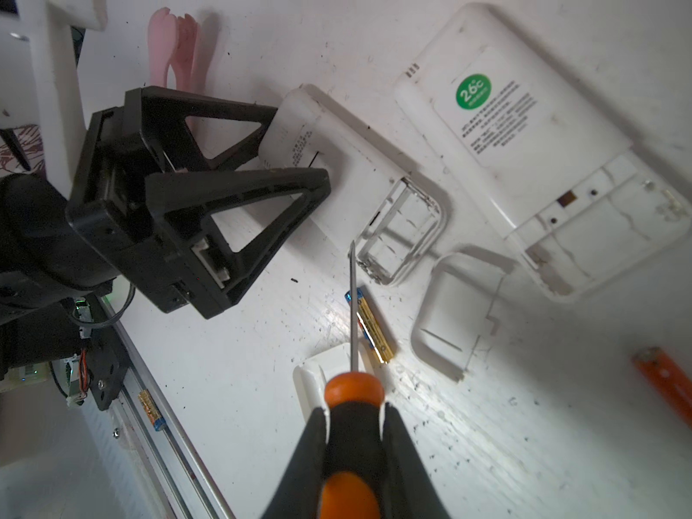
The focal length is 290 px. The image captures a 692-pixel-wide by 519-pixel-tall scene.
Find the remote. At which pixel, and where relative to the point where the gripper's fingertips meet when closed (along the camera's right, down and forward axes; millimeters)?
(359,180), offset (5, -90, 63)

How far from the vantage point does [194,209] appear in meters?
0.120

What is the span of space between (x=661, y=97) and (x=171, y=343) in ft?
1.179

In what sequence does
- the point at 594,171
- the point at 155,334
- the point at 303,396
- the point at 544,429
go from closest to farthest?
the point at 594,171 < the point at 544,429 < the point at 303,396 < the point at 155,334

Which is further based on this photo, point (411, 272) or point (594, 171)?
point (411, 272)

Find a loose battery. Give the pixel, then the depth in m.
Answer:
(375, 332), 0.164 m

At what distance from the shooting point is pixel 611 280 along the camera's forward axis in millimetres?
114

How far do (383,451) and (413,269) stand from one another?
3.87 inches

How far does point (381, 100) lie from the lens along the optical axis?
0.169m

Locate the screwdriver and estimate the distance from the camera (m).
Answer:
[354, 388], 0.084 m

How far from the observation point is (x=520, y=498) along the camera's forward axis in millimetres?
130

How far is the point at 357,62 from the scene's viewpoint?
0.178 m

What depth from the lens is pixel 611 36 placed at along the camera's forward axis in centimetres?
11.5

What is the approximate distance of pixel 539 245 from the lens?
0.391 feet

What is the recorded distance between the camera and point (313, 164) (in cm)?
17.4

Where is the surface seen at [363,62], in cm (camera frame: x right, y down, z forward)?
(1.1, -11.3, 17.6)

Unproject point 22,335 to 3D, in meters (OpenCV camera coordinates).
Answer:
(-0.327, 0.072, 0.307)

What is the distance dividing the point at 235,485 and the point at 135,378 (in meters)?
0.166

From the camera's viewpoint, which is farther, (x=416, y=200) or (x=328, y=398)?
(x=416, y=200)

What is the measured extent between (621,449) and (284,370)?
178 mm
